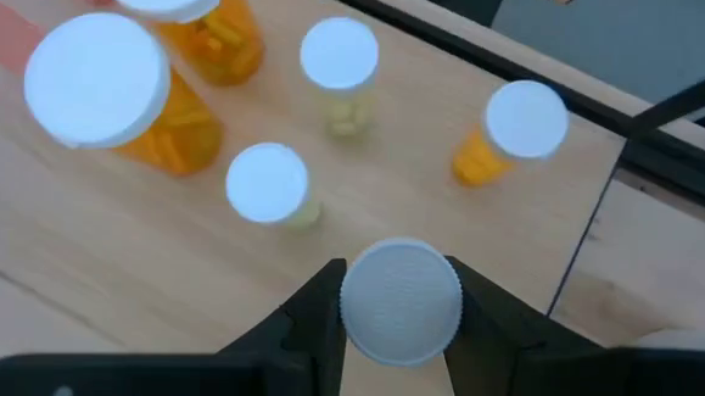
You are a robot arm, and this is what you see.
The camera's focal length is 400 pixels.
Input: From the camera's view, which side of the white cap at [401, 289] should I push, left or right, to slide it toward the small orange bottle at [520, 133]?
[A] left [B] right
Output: A
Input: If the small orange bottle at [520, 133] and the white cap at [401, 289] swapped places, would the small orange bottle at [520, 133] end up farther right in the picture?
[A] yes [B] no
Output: B
